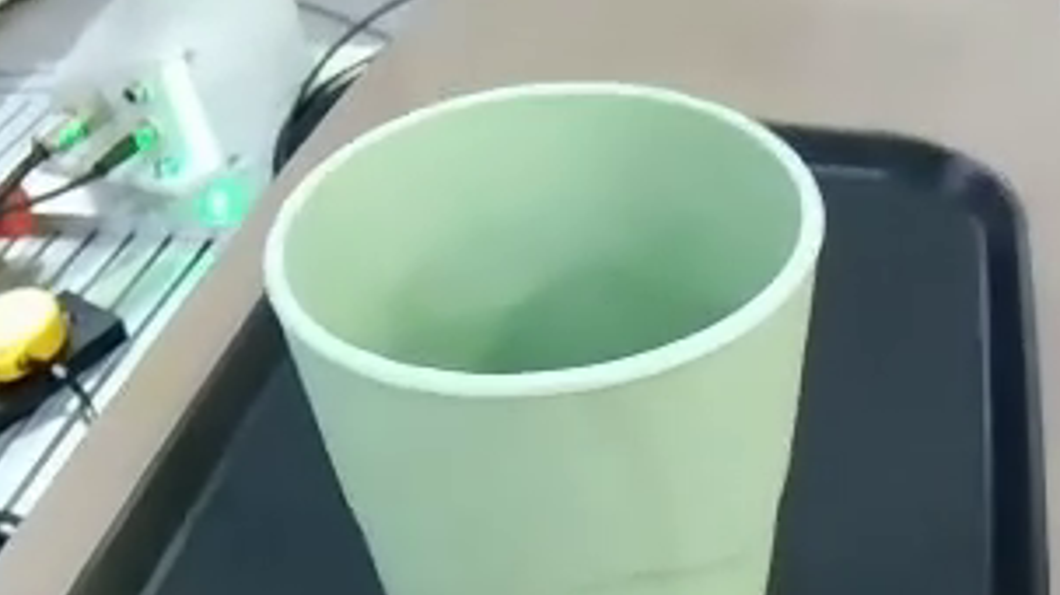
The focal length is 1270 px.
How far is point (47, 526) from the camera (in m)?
0.382
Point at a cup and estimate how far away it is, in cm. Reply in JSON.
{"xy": [543, 288], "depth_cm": 25.0}
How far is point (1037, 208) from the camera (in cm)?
47.3
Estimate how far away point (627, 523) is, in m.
0.185
